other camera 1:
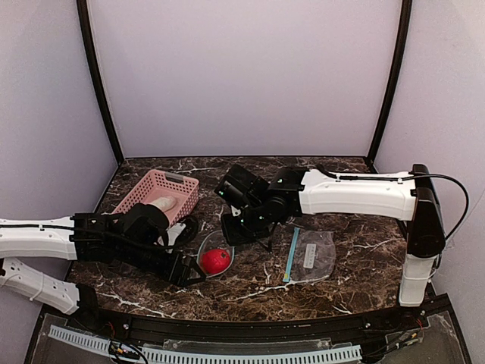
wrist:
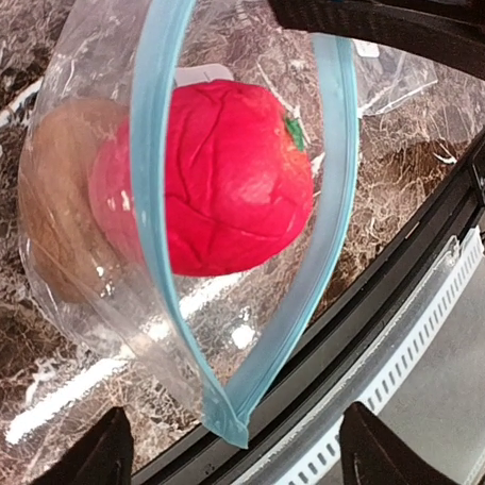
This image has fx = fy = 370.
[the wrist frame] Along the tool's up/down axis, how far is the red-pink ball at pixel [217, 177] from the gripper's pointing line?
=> 63 millimetres up
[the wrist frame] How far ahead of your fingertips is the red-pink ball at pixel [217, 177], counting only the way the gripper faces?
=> 22 millimetres
